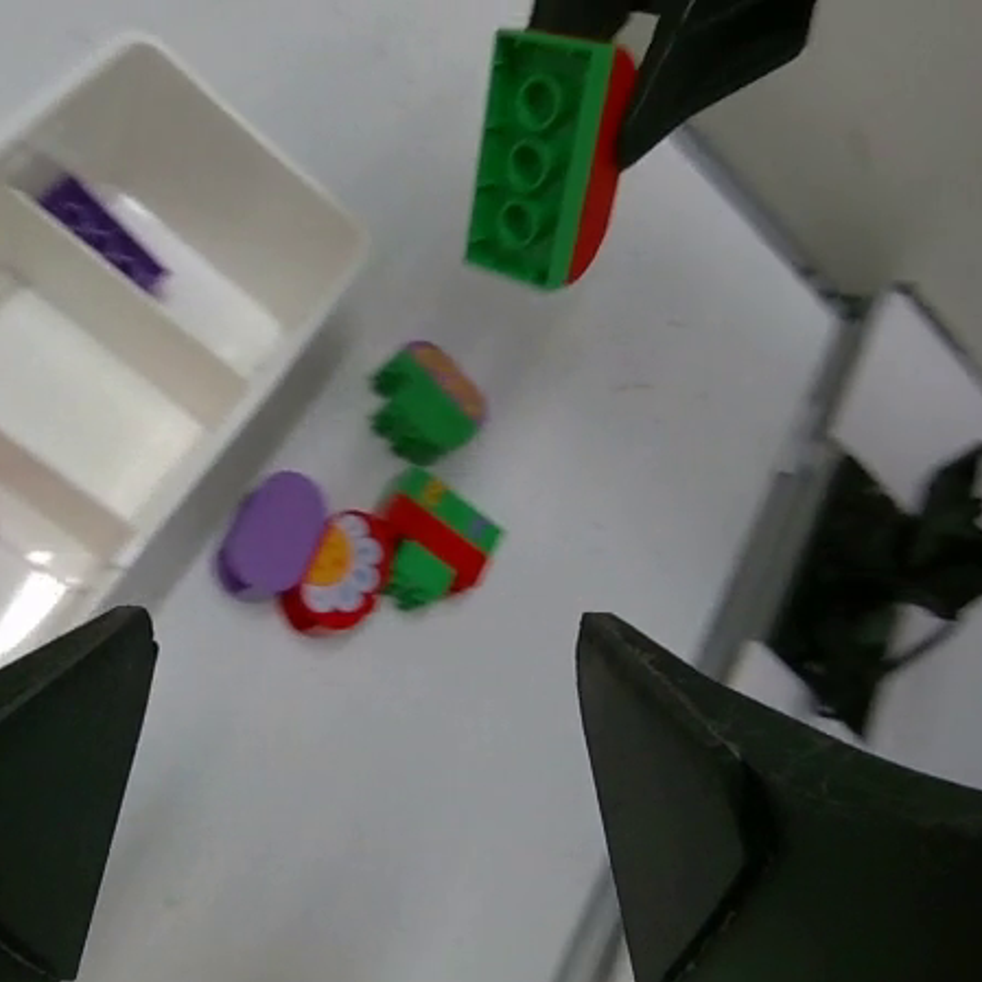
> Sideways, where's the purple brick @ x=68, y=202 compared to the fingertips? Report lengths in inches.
Around 5.9 in left.
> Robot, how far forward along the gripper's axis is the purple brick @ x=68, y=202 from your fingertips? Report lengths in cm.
About 29.7 cm along the axis.
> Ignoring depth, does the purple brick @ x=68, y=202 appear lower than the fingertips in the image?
No.
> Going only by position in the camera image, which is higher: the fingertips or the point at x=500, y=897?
The fingertips are higher in the camera image.
